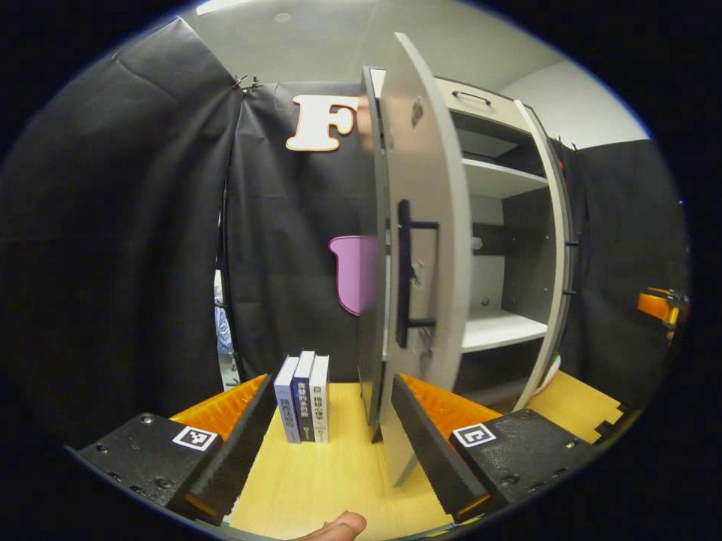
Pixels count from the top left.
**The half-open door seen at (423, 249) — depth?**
9.5 inches.

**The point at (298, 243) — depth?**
28.8 inches.

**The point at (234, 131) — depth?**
23.9 inches.

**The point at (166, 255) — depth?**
17.8 inches.

